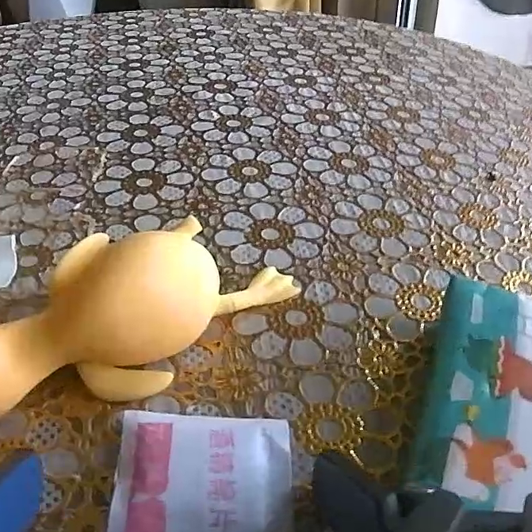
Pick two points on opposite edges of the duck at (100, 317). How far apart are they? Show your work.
Physical size ≈ 5.2 cm
Opposite edges: (60, 260), (155, 394)
Apparent size = sqrt((155 - 60)^2 + (394 - 260)^2) = 164 px
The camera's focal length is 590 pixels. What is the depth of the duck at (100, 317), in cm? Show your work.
Distance from the camera = focal length * physical size / apparent size = 590 * 5.2 / 164 = 18.7 cm
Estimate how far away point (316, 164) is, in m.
0.27
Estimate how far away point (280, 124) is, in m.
0.30
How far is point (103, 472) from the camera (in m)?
0.17
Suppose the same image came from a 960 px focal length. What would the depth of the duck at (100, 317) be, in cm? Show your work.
Distance from the camera = focal length * physical size / apparent size = 960 * 5.2 / 164 = 30.4 cm
